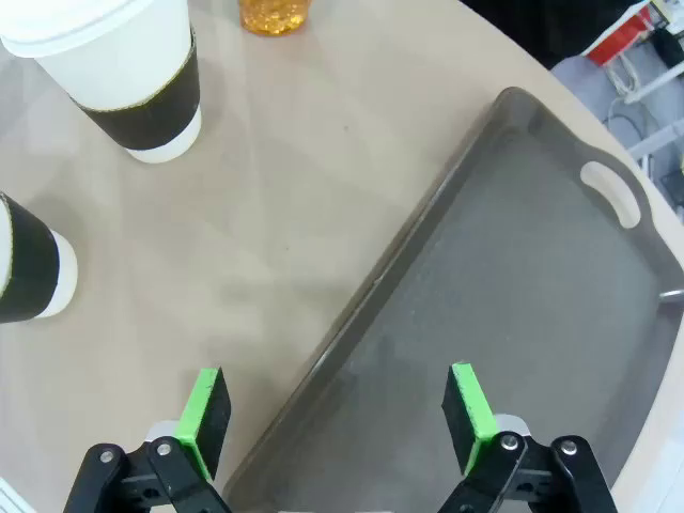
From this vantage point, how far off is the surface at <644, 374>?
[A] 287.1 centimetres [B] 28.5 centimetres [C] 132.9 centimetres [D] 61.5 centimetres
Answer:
B
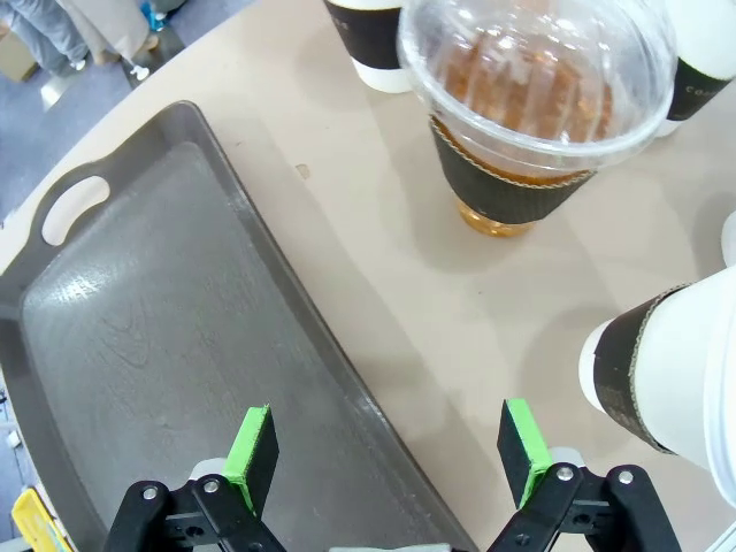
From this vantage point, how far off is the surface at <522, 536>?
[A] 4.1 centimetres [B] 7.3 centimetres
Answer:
B
